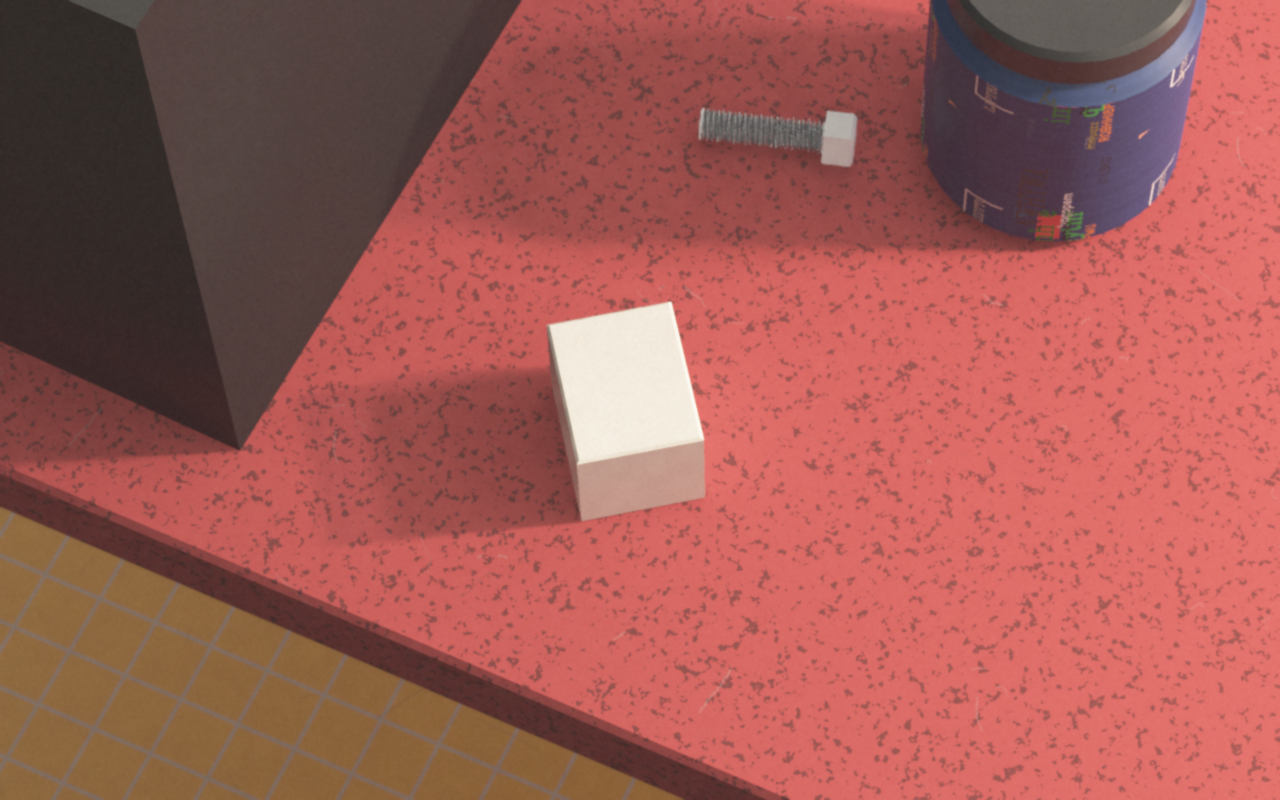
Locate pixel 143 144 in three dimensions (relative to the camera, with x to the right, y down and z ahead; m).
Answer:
(-0.125, -0.065, 0.977)

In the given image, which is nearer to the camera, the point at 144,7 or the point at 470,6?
the point at 144,7

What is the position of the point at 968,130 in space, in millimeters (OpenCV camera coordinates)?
(94, -77, 1107)

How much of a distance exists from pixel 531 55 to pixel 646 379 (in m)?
0.143

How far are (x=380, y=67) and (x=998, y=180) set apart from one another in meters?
0.181

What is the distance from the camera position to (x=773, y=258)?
45.11 inches

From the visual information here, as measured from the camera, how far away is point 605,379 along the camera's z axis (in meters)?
1.086

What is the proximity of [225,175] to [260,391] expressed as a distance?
0.111 metres

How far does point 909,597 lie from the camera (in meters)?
1.093

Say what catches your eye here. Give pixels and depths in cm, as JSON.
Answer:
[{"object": "block", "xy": [626, 411], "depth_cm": 108.1}]

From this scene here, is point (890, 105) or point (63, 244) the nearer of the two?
point (63, 244)

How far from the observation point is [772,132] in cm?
115.4

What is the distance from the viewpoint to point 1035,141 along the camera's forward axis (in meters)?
1.093

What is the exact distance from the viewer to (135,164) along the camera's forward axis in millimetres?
990

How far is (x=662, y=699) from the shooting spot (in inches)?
42.51

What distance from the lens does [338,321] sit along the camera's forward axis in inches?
44.85

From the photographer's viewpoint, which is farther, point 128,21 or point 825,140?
point 825,140

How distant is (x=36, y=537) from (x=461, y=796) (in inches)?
10.11
